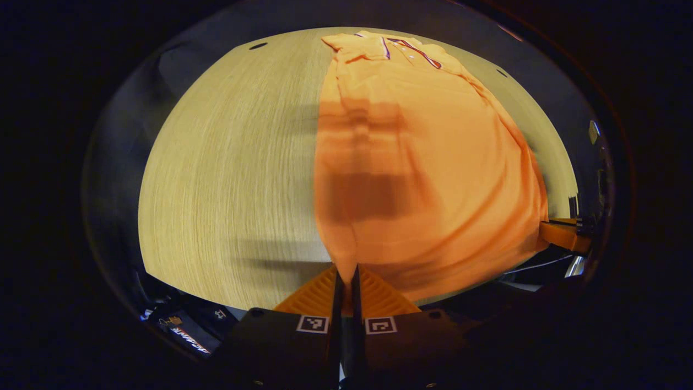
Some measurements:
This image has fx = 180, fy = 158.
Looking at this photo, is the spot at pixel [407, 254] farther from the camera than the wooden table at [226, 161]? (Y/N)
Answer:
N
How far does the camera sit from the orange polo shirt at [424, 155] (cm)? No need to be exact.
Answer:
15 cm
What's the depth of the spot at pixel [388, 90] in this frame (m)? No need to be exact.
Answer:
0.17 m
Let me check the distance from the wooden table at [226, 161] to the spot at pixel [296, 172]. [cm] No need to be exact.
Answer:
8 cm
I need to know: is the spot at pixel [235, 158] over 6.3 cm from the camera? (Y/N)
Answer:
Y
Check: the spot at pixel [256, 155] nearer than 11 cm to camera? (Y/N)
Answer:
N
